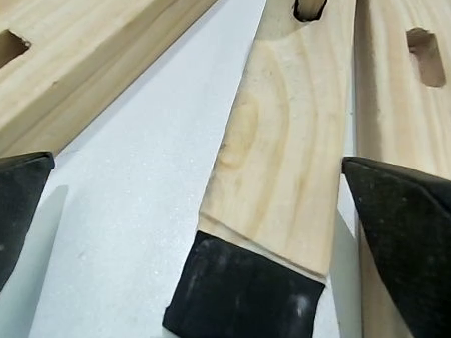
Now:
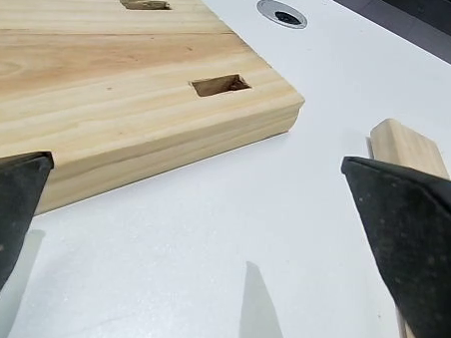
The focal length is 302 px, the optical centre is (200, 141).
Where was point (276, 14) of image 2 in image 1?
out of view
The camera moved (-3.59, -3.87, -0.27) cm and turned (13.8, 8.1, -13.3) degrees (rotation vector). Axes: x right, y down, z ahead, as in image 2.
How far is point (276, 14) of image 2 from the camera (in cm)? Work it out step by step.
In image 1: out of view, so can't triangulate
Depth by eye ≈ 32.0 cm
